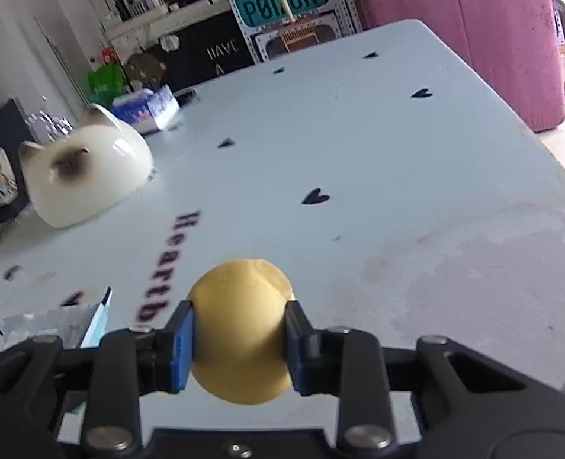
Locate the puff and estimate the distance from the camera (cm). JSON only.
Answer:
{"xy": [238, 342], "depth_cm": 12.5}

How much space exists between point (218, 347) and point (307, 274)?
0.621 feet

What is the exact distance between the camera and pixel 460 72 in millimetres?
493

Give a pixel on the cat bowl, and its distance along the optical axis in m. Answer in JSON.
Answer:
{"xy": [88, 176], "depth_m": 0.488}

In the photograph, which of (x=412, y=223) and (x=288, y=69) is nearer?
(x=412, y=223)

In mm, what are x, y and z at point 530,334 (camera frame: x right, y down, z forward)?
(136, 58, 209)

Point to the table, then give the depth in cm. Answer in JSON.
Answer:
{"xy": [439, 205], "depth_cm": 32.0}

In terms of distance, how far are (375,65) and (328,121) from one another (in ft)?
0.55

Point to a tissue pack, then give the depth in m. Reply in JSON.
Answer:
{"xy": [147, 104], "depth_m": 0.674}

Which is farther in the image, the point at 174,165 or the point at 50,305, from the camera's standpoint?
the point at 174,165

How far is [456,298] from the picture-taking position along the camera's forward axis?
9.83 inches

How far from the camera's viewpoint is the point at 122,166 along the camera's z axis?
0.51 meters

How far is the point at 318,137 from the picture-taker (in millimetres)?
476

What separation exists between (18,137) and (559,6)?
2.47 metres

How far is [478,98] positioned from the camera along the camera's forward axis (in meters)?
0.43

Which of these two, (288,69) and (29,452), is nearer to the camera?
(29,452)

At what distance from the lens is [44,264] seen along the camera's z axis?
1.526 feet

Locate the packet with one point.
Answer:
(50, 324)

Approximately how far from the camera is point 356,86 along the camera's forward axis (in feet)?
1.84

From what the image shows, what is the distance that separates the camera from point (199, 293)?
136 millimetres

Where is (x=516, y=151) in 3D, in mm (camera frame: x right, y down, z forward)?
(202, -63, 336)

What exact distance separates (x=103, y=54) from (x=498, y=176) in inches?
88.49
